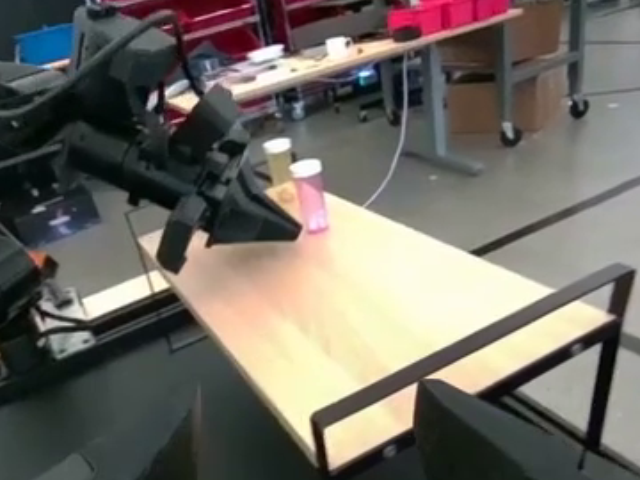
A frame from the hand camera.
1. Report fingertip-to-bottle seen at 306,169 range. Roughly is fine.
About 43 cm
